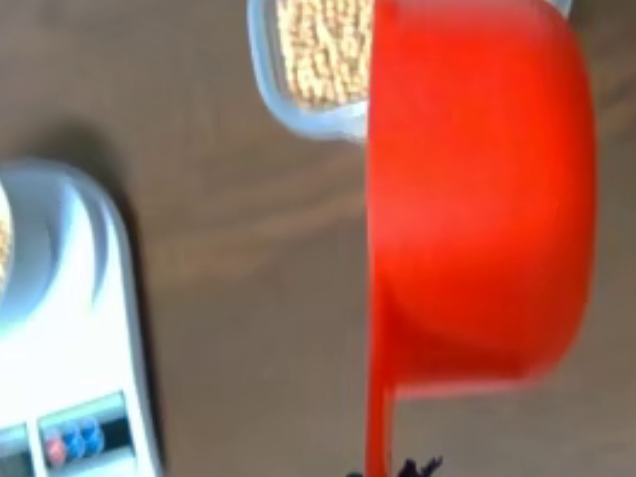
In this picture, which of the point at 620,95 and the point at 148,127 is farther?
the point at 148,127

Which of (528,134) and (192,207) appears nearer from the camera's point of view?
(528,134)

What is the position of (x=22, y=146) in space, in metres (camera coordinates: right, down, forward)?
(-0.210, -0.065, 0.579)

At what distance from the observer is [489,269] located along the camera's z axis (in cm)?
9.5

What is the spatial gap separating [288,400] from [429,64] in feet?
1.162

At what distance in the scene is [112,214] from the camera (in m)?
0.501

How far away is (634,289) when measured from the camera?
369 millimetres

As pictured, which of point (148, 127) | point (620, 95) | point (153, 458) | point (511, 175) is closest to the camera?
point (511, 175)

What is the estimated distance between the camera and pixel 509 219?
94 mm

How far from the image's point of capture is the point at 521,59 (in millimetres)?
100

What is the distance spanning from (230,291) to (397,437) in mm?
135

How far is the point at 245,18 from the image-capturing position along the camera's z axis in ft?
1.704

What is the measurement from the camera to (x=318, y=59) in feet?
1.357

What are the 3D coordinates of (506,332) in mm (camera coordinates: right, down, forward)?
(24, 12, 97)

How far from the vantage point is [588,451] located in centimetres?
36.0

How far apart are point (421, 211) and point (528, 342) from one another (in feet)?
0.072

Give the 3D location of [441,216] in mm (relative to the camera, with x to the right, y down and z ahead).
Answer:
(15, -3, 94)

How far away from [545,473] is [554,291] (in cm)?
30.0

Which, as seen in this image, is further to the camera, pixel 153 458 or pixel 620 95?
pixel 153 458

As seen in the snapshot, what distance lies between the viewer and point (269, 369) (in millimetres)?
445

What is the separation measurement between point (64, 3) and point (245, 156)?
0.218 meters

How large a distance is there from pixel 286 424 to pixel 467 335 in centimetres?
34.8

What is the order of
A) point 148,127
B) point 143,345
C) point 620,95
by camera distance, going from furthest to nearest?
point 148,127 → point 143,345 → point 620,95
